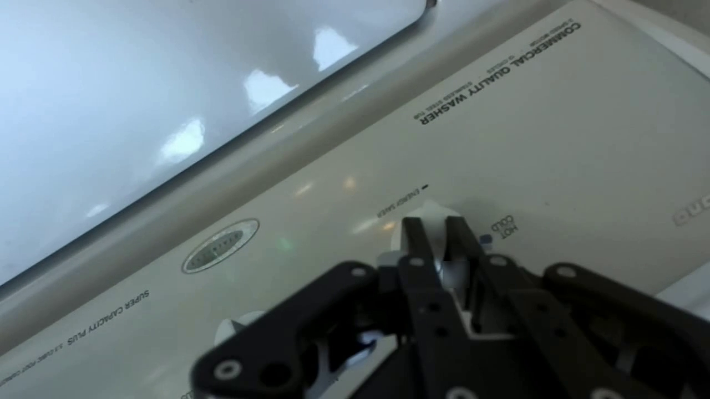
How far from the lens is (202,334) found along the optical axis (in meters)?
0.204

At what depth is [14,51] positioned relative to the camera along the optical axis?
0.603 ft

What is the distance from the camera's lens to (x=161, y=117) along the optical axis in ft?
0.720

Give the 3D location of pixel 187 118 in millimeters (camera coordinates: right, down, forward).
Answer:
(-94, -46, 224)

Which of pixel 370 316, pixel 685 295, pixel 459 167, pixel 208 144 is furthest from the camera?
pixel 208 144

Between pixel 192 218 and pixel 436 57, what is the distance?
0.181 m

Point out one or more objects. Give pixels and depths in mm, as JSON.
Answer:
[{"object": "control panel", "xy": [555, 144], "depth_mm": 196}]

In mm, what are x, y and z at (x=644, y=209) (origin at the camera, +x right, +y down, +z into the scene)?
(126, 4, 179)

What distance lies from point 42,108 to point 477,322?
0.725 feet

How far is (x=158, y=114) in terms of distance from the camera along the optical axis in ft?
0.716

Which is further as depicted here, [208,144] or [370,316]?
[208,144]

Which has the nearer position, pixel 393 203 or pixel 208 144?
pixel 393 203

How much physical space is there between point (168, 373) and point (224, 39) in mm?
170

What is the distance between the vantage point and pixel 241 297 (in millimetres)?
206

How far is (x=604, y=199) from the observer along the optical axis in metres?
0.183

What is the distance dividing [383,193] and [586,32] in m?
0.136

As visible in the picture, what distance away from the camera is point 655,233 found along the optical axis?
17.6 centimetres

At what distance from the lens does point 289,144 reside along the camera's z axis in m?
0.250
